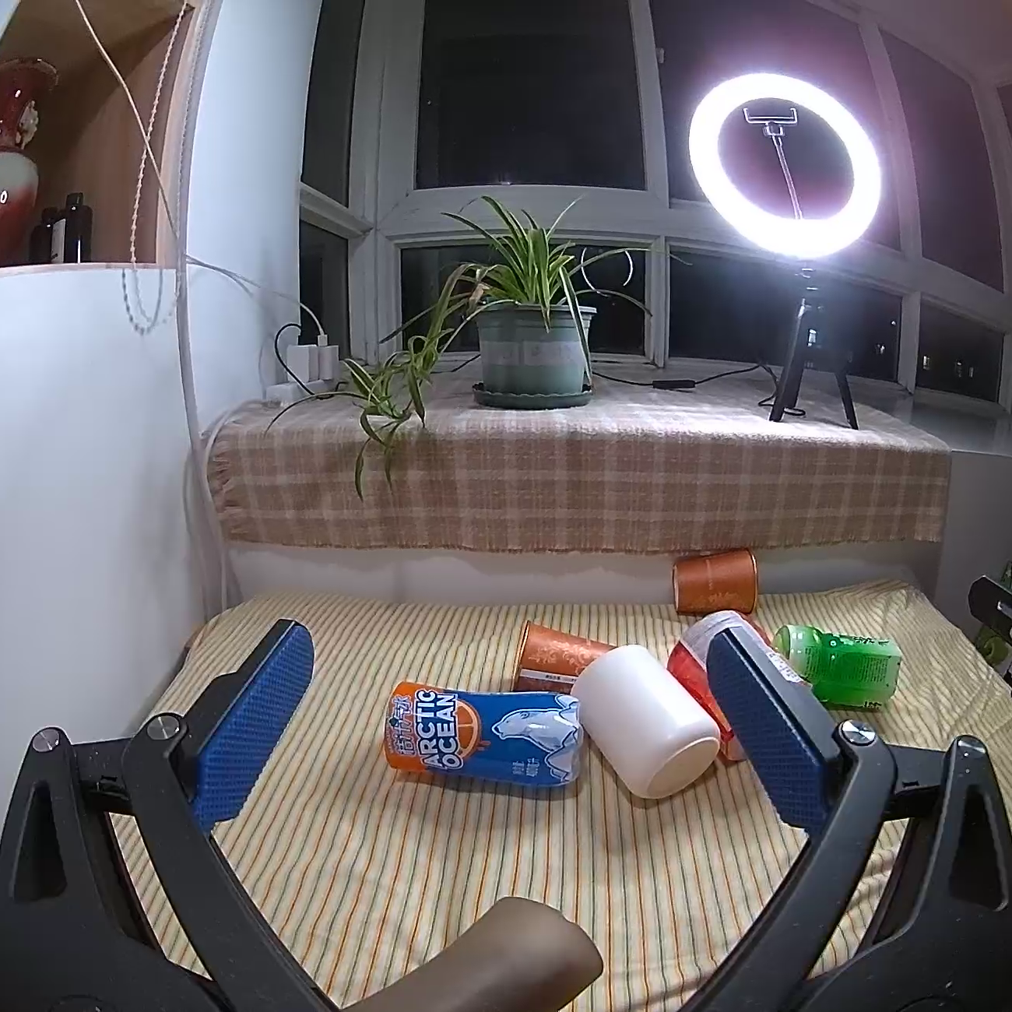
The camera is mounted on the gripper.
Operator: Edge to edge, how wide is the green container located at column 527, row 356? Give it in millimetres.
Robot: 119 mm or so.
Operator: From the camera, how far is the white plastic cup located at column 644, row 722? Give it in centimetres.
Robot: Estimated at 26.5 cm.
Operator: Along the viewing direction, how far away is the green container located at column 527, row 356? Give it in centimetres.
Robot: Maybe 52.3 cm.
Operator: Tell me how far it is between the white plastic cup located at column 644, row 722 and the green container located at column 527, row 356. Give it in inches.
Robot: Around 15.6 in, point to point.
